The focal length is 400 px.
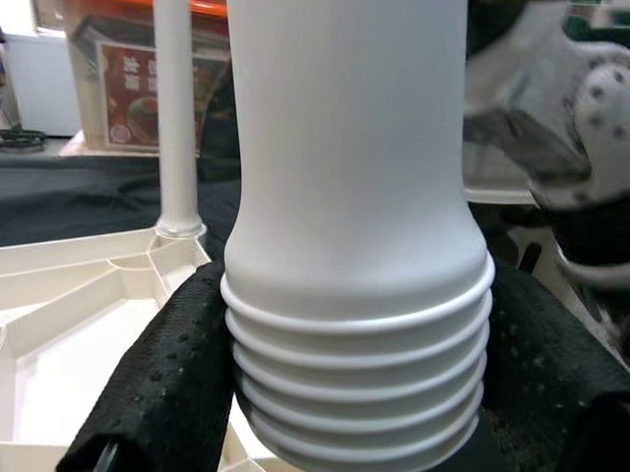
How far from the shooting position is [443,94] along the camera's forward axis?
0.061 meters

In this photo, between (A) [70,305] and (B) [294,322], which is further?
(A) [70,305]

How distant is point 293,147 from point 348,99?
0.011m

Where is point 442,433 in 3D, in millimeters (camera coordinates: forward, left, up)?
(65, -20, -33)

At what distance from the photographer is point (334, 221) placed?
0.060m

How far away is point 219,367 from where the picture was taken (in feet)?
0.225

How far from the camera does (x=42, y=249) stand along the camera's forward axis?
1.196 feet

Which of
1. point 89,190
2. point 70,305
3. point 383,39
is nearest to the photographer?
point 383,39

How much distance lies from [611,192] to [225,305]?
193 mm

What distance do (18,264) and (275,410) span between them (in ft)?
1.287

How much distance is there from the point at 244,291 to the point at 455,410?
40 mm

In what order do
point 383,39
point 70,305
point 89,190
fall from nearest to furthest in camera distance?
point 383,39 → point 70,305 → point 89,190

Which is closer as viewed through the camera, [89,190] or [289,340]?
[289,340]

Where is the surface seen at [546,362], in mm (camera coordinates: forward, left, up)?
(60, -35, -19)

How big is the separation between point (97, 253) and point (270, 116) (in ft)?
1.263

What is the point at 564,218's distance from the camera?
0.208 meters

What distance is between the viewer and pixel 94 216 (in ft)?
1.641

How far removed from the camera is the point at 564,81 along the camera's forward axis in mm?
165

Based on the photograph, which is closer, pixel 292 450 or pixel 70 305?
pixel 292 450

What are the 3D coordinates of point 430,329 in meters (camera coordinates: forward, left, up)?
(0.060, -0.017, -0.014)

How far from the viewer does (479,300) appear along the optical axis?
65 mm

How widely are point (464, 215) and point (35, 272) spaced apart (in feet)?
1.282

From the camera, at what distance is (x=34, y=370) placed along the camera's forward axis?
26.9 cm
